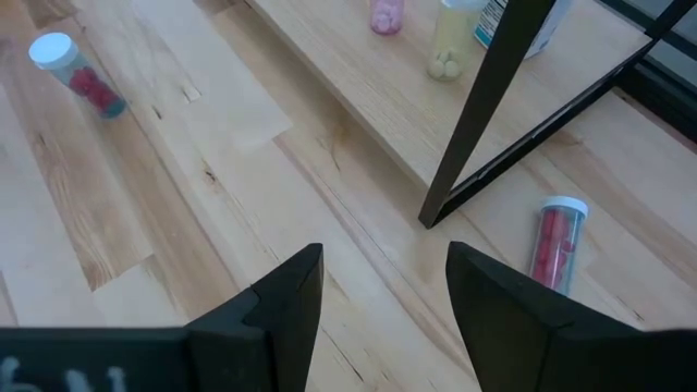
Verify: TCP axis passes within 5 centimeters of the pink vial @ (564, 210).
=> no
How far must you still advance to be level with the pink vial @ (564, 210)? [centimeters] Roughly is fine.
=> Roughly 11 centimeters ahead of the tips.
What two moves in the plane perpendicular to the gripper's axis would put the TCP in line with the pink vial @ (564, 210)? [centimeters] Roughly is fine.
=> Move the gripper 12 centimeters right and 3 centimeters down.
